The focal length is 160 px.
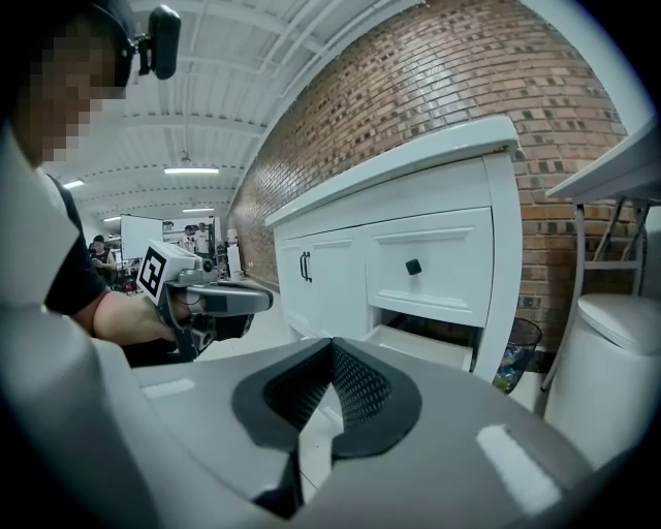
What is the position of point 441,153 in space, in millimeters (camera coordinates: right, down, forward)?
(187, -187, 202)

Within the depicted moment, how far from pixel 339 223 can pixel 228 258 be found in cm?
426.9

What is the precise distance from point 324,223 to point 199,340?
0.458 metres

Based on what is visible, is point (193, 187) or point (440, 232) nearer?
point (440, 232)

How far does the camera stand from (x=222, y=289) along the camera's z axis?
0.165 meters

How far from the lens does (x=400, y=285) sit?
34.4 cm

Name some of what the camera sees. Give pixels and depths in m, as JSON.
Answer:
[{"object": "drawer", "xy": [426, 348], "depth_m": 0.331}]

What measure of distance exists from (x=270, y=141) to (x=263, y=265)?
2065 millimetres

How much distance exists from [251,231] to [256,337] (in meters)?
2.721

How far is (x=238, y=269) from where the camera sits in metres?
3.805

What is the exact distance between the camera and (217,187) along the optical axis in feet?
12.811

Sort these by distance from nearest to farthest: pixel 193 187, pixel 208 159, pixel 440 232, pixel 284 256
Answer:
pixel 440 232 < pixel 284 256 < pixel 208 159 < pixel 193 187

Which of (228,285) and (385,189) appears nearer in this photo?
(228,285)

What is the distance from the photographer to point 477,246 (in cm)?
21.0

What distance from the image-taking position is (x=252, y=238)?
122.27 inches

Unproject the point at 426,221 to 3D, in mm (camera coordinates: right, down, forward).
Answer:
(185, -82, 275)

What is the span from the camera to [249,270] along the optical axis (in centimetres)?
372.9

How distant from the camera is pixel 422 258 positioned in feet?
0.969
